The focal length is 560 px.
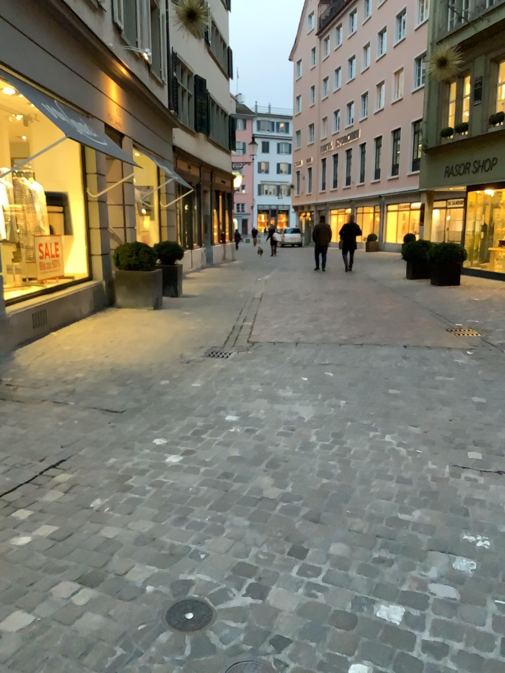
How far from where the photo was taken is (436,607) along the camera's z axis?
1957 mm

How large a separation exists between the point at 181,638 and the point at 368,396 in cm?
280

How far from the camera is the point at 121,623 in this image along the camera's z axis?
1854mm

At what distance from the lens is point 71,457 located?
3.23m

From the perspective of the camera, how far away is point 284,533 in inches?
94.8

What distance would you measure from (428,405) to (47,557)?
288 cm

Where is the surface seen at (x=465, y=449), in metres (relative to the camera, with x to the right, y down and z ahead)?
(1.28, 0.72, 3.34)

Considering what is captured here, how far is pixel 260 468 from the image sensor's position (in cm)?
305

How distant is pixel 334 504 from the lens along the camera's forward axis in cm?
266

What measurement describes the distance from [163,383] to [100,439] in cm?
116

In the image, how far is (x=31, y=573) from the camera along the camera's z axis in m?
2.13

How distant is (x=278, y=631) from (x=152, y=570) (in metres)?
0.56

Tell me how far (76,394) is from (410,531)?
9.27 ft

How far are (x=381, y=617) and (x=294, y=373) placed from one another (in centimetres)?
309

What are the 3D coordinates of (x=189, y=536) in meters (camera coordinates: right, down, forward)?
(-0.26, 0.88, 2.38)

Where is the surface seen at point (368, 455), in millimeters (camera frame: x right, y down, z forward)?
(678, 730, 3244)

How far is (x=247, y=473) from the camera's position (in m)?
2.99

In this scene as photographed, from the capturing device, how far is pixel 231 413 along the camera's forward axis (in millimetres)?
3939
